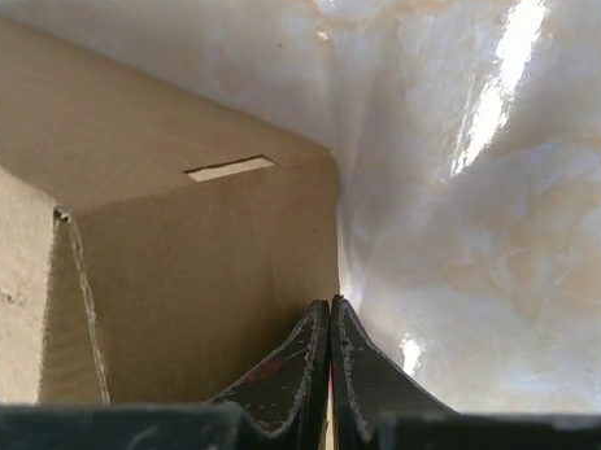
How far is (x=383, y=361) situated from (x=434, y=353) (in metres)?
0.075

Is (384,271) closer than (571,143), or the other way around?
(571,143)

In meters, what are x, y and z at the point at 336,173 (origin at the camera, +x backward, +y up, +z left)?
(-0.159, 0.016, -0.012)

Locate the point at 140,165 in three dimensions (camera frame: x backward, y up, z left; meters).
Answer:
(-0.110, 0.012, 0.033)

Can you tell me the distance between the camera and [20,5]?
211 millimetres

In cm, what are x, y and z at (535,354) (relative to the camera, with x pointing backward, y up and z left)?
(-14.4, -3.8, -7.0)

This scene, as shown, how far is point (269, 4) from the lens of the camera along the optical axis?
15.1 cm

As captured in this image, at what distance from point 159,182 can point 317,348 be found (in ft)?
0.152

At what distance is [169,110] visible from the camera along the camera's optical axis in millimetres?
152

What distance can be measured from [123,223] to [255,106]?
84 mm

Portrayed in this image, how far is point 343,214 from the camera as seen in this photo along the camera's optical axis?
16.3 centimetres

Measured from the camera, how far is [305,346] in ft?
0.340

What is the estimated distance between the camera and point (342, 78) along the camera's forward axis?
0.147 metres

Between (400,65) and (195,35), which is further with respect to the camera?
(195,35)

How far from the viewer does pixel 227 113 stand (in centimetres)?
16.5

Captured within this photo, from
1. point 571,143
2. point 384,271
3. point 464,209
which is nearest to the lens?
point 571,143

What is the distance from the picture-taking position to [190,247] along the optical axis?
0.108 m

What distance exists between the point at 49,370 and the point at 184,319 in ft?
0.087

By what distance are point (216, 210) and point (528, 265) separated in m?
0.086

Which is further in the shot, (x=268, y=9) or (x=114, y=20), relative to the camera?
(x=114, y=20)

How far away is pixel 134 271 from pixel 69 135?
3.9 centimetres

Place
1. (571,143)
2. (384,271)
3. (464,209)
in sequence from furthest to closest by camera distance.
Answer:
(384,271) > (464,209) > (571,143)

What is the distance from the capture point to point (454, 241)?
146mm
